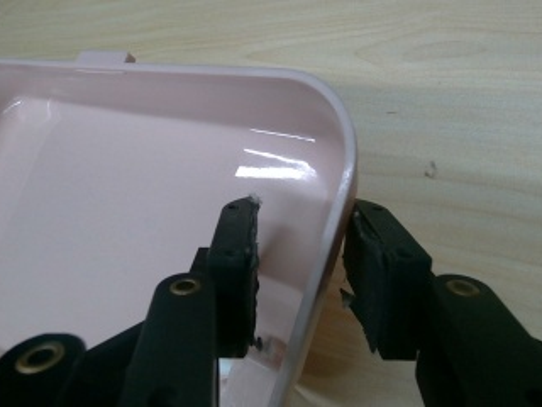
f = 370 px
real distance the point at <287, 233> to the point at <149, 155>: 8.7 centimeters
the point at <46, 26> to the point at <442, 228> dist: 40.2 centimeters
nearest to cam (the point at <46, 26>|the point at <442, 228>): the point at <442, 228>
the point at <468, 194> distance from the point at <392, 328>: 11.4 centimeters
